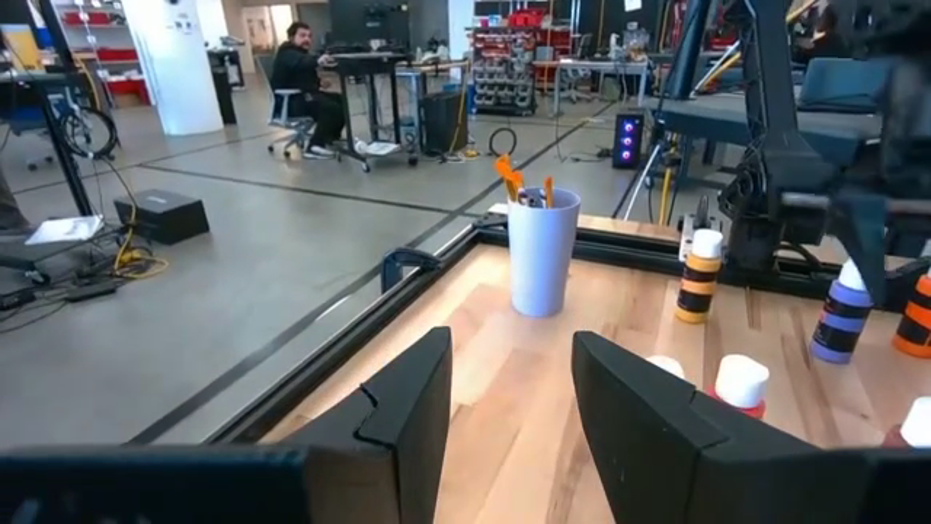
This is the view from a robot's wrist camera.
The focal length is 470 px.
(1) Sideways move to line up with the cap seen at (742, 371), please. Answer in a sentence.
Solution: In the left-right direction, the cap seen at (742, 371) is displaced from the claw by 15.5cm to the right.
(2) How far forward of the tool tip is the cap seen at (742, 371), along the tool axis? Answer in a sentence.
Solution: The approach-axis offset between the TCP and the cap seen at (742, 371) is 15.0cm.
